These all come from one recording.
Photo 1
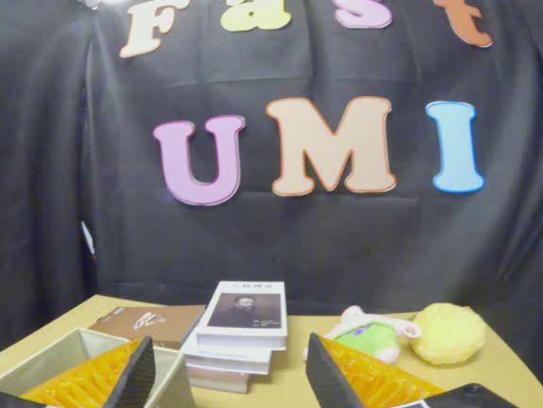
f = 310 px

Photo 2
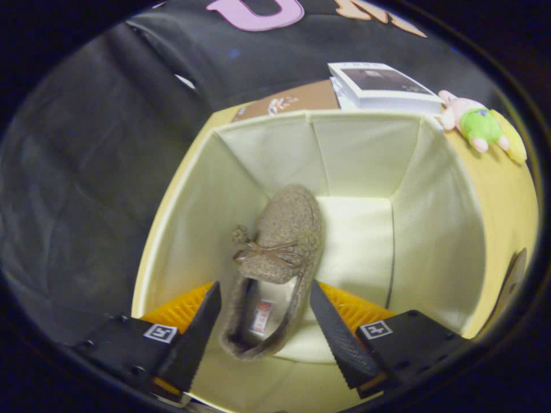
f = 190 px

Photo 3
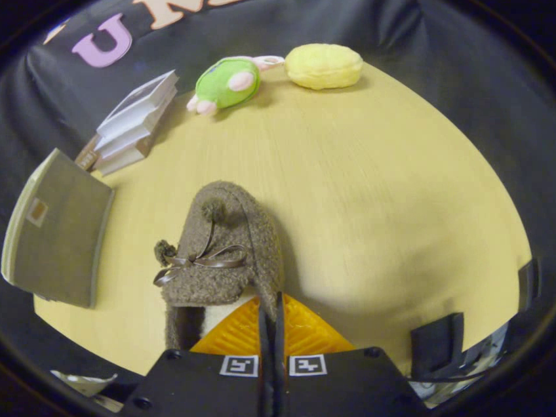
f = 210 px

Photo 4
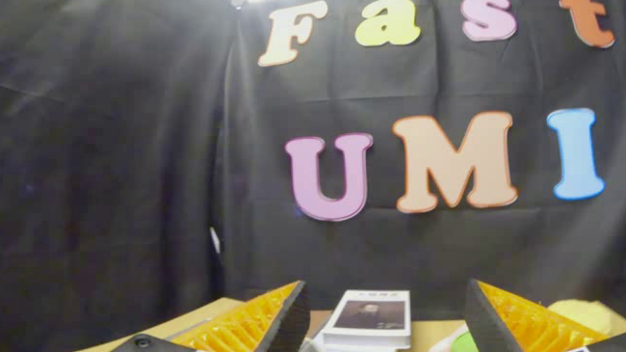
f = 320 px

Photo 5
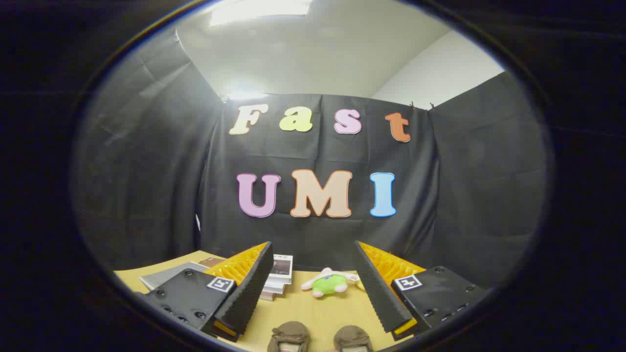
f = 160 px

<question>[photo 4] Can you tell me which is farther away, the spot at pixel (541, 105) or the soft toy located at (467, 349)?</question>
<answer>The spot at pixel (541, 105).</answer>
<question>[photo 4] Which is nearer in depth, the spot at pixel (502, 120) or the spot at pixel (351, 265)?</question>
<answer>The spot at pixel (502, 120).</answer>
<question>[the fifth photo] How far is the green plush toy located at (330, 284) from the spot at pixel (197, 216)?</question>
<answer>Around 105.9 cm.</answer>
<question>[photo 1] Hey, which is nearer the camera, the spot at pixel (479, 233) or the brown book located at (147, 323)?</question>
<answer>The brown book located at (147, 323).</answer>
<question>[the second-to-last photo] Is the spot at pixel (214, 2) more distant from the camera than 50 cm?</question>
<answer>Yep.</answer>
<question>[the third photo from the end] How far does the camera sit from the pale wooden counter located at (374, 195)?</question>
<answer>Around 23.2 cm.</answer>
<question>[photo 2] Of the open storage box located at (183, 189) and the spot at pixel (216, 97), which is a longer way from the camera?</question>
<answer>The spot at pixel (216, 97).</answer>
